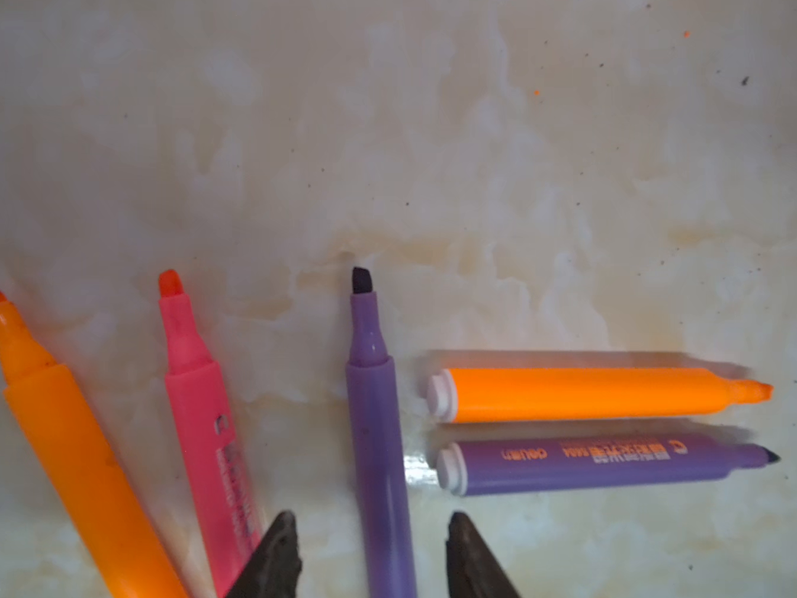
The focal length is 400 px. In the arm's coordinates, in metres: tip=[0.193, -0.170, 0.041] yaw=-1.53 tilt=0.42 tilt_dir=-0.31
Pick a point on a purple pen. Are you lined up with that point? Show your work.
Purple pen: at (373, 404)
Where the gripper would land: (350, 479)
Gap right in the image: about 0.006 m
Gap up in the image: about 0.024 m
Image right, in the arm's axes = (cos(yaw), sin(yaw)) = (cos(-1.53), sin(-1.53)) = (0.041, -0.999)
Image up, in the arm's axes = (-sin(yaw), cos(yaw)) = (0.999, 0.041)
Move = gap right * image right + gap up * image up = 0.006 * (0.041, -0.999) + 0.024 * (0.999, 0.041) = (0.024, -0.005) m
New position = tip + move = (0.193, -0.170) + (0.024, -0.005) = (0.217, -0.175) m
Length of the move = sqrt(0.024^2 + (-0.005)^2) = 0.025 m
Lined up (within 0.02 m)? 0.025 >= 0.02, so no
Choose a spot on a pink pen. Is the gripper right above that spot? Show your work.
Pink pen: at (196, 389)
Where the gripper would land: (350, 479)
Gap right in the image: about -0.043 m
Gap up in the image: about 0.029 m
Image right, in the arm's axes = (cos(yaw), sin(yaw)) = (cos(-1.53), sin(-1.53)) = (0.041, -0.999)
Image up, in the arm's axes = (-sin(yaw), cos(yaw)) = (0.999, 0.041)
Move = gap right * image right + gap up * image up = -0.043 * (0.041, -0.999) + 0.029 * (0.999, 0.041) = (0.027, 0.044) m
New position = tip + move = (0.193, -0.170) + (0.027, 0.044) = (0.220, -0.126) m
Length of the move = sqrt(0.027^2 + 0.044^2) = 0.052 m
Lined up (within 0.02 m)? 0.052 >= 0.02, so no
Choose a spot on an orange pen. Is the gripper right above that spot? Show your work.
Orange pen: at (42, 394)
Where the gripper would land: (350, 479)
Gap right in the image: about -0.081 m
Gap up in the image: about 0.029 m
Image right, in the arm's axes = (cos(yaw), sin(yaw)) = (cos(-1.53), sin(-1.53)) = (0.041, -0.999)
Image up, in the arm's axes = (-sin(yaw), cos(yaw)) = (0.999, 0.041)
Move = gap right * image right + gap up * image up = -0.081 * (0.041, -0.999) + 0.029 * (0.999, 0.041) = (0.026, 0.082) m
New position = tip + move = (0.193, -0.170) + (0.026, 0.082) = (0.219, -0.088) m
Length of the move = sqrt(0.026^2 + 0.082^2) = 0.086 m
Lined up (within 0.02 m)? 0.086 >= 0.02, so no
